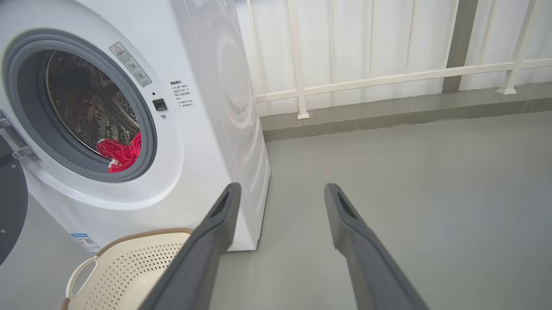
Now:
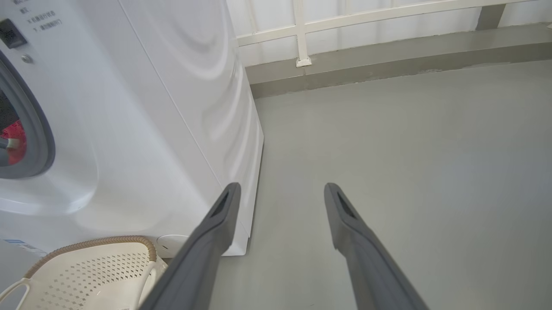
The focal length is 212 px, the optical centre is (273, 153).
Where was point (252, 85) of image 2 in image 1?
[264, 131]
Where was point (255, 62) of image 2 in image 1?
[265, 114]
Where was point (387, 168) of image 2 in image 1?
[364, 194]
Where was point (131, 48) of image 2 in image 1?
[215, 114]
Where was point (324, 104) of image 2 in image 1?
[319, 147]
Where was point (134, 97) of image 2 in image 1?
[214, 136]
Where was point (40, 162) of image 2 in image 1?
[138, 171]
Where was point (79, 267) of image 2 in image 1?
[132, 256]
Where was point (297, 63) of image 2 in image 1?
[298, 117]
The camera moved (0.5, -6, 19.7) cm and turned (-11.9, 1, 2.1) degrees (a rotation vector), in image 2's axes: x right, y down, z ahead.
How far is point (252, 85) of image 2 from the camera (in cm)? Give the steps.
Match in image 1: (264, 131)
Lens distortion: small
With the camera's turn undone = (264, 131) rotated by (11.9, -1, -2.1) degrees = (258, 85)
Disparity in x = 258 - 252 = 6 px, too small to triangulate
Depth by eye ≈ 92.8 cm
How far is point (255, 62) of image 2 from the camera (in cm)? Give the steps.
Match in image 1: (265, 114)
Lens distortion: small
With the camera's turn undone = (265, 114) rotated by (11.9, -1, -2.1) degrees = (258, 66)
Disparity in y = 66 - 62 = 4 px, too small to triangulate
Depth by eye ≈ 103.4 cm
